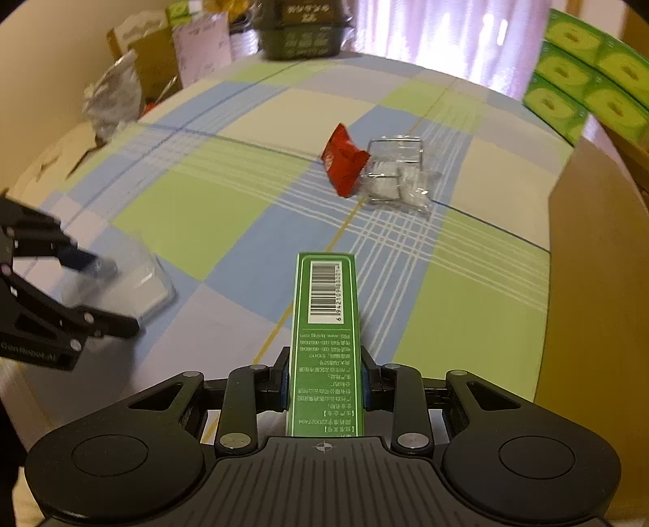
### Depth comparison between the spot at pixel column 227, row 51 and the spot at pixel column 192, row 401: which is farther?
The spot at pixel column 227, row 51, I'd say.

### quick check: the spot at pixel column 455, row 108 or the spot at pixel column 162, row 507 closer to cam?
The spot at pixel column 162, row 507 sits closer.

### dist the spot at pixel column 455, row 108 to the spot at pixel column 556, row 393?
It comes to 43.8 centimeters.

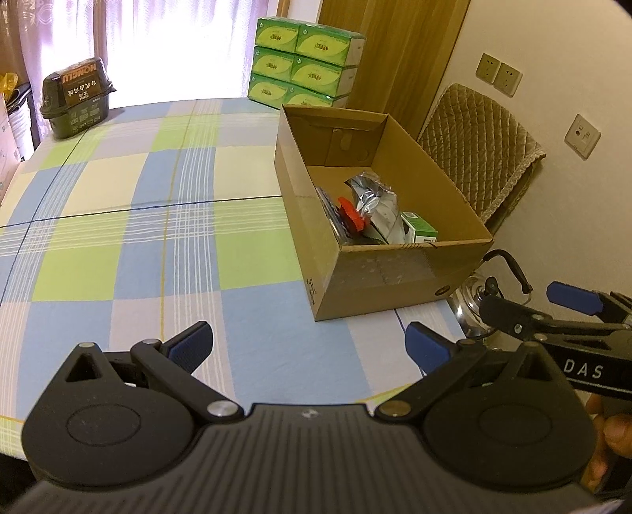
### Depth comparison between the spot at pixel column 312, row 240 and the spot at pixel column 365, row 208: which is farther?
The spot at pixel column 365, row 208, I'd say.

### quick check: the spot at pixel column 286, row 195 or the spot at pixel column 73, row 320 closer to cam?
The spot at pixel column 73, row 320 sits closer.

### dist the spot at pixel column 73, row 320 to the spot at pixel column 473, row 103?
It comes to 106.3 centimeters.

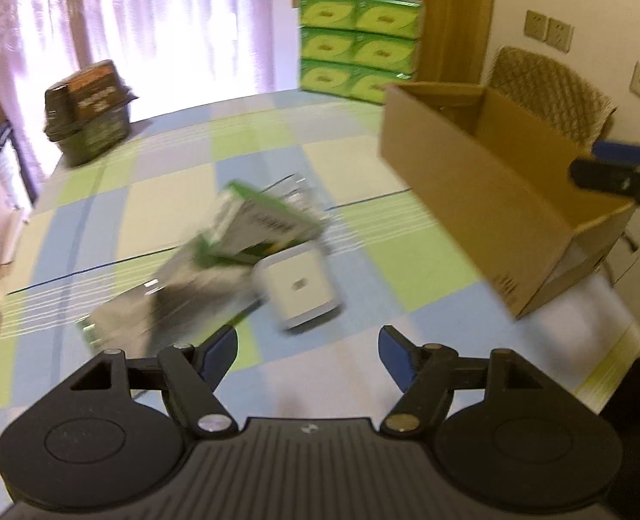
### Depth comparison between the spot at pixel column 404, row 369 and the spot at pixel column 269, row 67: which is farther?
The spot at pixel column 269, row 67, I'd say.

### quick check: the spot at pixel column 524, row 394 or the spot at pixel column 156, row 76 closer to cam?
The spot at pixel column 524, row 394 sits closer.

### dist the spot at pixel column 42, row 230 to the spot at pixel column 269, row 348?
It comes to 42.2 centimeters.

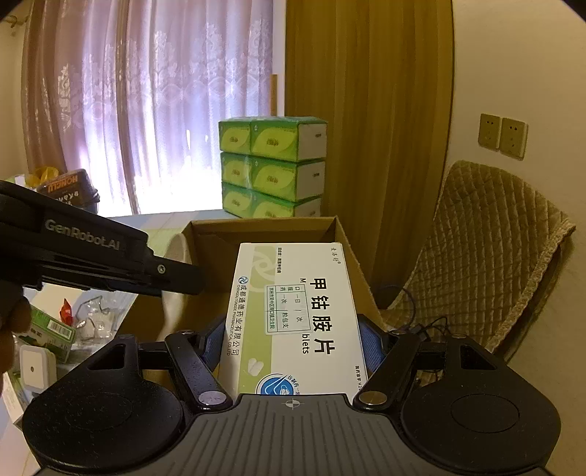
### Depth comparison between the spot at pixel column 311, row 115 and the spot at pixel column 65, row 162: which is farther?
The spot at pixel column 65, row 162, I'd say.

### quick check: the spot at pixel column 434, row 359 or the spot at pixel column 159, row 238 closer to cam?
The spot at pixel column 434, row 359 sits closer.

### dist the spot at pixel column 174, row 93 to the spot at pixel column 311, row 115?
It comes to 107.6 centimeters.

